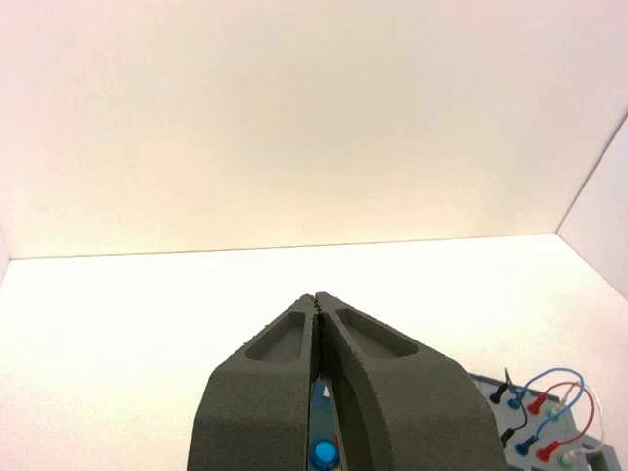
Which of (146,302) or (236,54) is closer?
(236,54)

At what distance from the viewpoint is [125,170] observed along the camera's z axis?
2.125ft

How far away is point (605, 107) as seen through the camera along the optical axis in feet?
2.630

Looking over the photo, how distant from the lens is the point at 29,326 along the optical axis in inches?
23.60

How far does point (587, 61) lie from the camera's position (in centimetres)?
73.0

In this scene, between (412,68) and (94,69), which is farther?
(412,68)

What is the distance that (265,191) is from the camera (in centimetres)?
73.7

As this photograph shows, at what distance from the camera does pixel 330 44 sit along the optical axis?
60.6cm

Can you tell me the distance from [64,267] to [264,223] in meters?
0.353

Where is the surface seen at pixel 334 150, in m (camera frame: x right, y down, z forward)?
(0.033, -0.143, 0.719)

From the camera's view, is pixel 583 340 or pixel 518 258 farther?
pixel 518 258

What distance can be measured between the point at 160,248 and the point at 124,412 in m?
0.312

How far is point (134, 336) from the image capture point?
0.616m

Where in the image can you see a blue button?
(323, 452)

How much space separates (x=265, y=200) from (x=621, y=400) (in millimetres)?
635

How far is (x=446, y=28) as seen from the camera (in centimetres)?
63.4

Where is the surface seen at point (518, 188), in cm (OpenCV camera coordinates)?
(41.0, -9.4, 87.9)

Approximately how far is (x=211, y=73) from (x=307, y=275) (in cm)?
37.7
